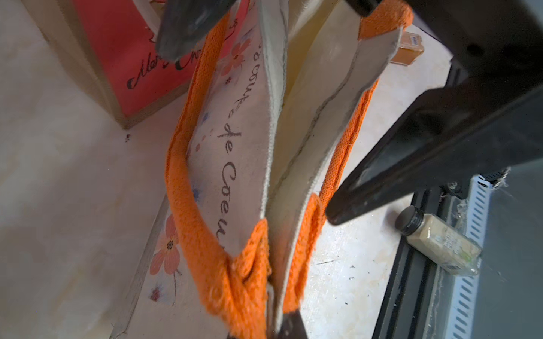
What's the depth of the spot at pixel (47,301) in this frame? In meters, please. 0.26 m
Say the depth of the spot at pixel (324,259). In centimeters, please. 36 cm
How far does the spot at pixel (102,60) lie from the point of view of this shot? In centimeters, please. 25 cm
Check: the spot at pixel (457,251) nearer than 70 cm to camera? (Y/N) Y
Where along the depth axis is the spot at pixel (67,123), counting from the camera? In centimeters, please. 32 cm
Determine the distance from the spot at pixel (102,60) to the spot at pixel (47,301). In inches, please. 10 in
